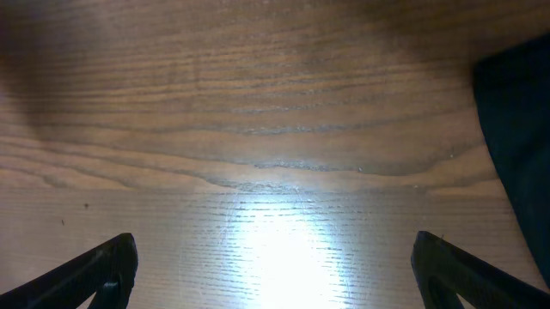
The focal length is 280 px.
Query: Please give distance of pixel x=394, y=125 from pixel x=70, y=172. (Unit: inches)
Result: 11.4
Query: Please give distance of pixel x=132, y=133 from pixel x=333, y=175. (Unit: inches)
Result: 6.8
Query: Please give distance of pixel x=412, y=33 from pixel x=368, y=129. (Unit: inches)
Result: 2.6
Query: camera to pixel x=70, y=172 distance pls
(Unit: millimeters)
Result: 266
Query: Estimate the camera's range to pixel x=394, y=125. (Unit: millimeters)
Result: 191
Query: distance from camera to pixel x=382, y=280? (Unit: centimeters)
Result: 21.2
